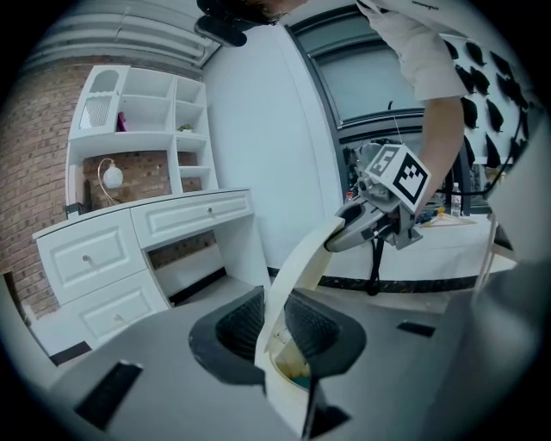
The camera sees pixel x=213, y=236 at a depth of 1254 mm.
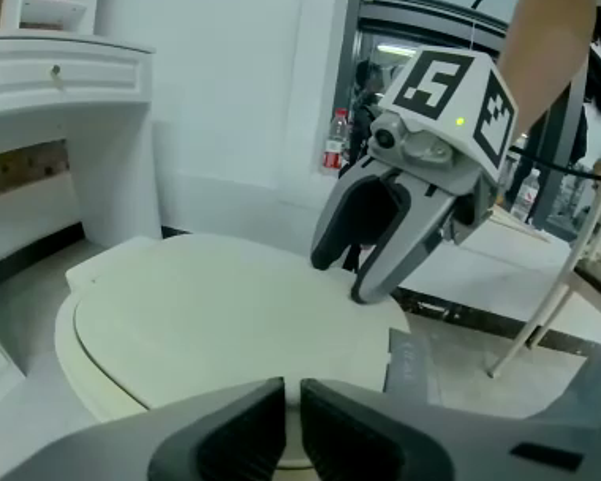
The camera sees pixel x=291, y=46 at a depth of 601 mm.
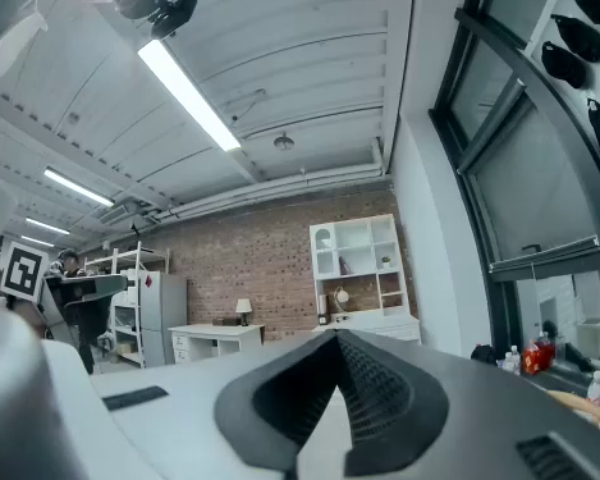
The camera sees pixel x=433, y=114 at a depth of 1328 mm.
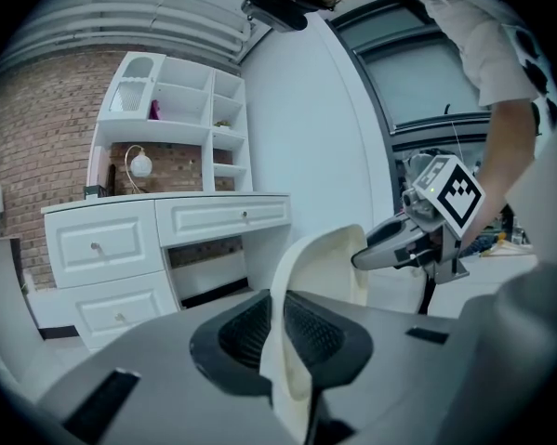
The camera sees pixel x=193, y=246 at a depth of 988 mm.
